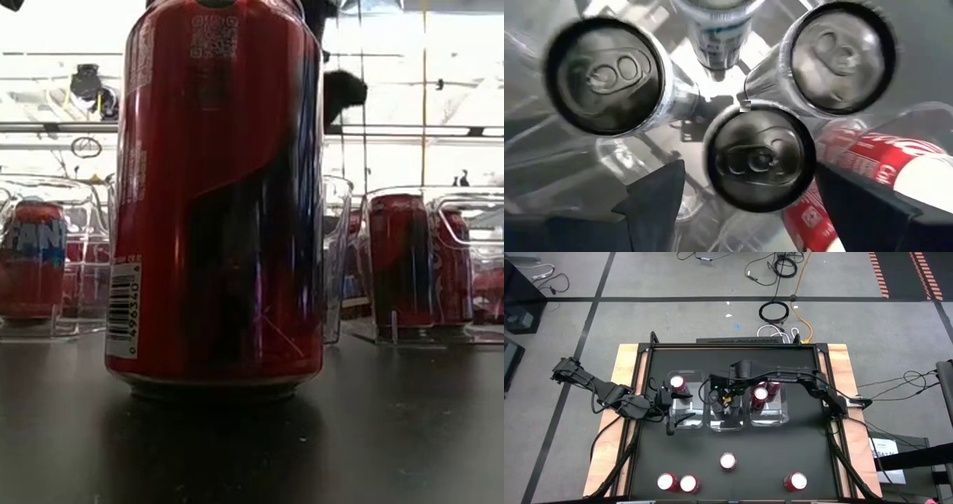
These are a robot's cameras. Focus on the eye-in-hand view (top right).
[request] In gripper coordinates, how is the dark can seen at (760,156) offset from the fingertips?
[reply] It's 4 millimetres to the right, 7 millimetres up and 3 millimetres back.
